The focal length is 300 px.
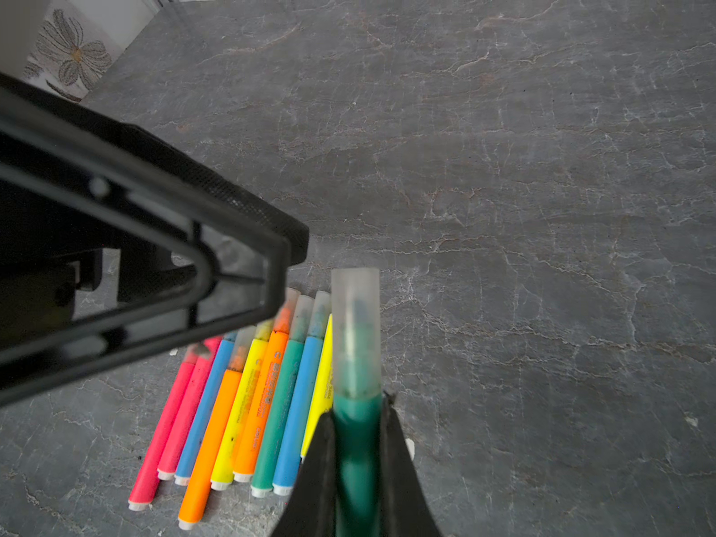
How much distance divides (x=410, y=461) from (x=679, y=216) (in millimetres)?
275

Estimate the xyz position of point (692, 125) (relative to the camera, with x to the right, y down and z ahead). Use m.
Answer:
(0.267, -0.107, 0.239)

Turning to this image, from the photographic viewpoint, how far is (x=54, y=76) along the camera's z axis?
0.507 meters

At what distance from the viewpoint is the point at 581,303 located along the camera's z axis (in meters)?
0.213

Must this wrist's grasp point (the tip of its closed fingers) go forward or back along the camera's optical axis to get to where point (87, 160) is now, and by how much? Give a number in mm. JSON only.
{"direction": "back", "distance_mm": 48}

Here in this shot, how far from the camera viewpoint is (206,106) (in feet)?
1.356

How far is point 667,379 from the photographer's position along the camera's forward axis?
187 millimetres

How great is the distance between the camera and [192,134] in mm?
397

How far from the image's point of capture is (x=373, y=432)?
0.285ft

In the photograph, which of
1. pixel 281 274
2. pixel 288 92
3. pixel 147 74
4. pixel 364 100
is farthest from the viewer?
pixel 147 74

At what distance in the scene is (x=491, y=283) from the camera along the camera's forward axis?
23.2 centimetres

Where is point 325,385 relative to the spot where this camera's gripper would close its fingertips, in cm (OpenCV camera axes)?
(-2.2, 3.2, 12.7)

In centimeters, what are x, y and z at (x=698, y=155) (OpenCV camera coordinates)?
(25.9, -8.0, 23.0)

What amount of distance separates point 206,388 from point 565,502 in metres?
0.251

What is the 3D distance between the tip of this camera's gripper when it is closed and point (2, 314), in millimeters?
100

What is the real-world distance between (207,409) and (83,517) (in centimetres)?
12.9

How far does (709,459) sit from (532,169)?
0.203 meters

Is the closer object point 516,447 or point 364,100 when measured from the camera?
point 516,447

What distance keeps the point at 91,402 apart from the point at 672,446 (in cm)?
43.6

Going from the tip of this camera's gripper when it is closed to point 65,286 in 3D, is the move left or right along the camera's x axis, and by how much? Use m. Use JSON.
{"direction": "left", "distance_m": 0.094}

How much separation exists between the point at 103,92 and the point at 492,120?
623 millimetres

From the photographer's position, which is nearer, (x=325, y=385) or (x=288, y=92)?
(x=325, y=385)

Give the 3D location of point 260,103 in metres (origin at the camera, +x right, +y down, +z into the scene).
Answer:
(-0.126, -0.201, 0.385)

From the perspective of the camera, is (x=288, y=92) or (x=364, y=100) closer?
(x=364, y=100)

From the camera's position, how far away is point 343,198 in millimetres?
296

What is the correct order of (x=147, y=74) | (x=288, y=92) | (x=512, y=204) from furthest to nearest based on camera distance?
(x=147, y=74), (x=288, y=92), (x=512, y=204)

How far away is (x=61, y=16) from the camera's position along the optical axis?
1.622ft
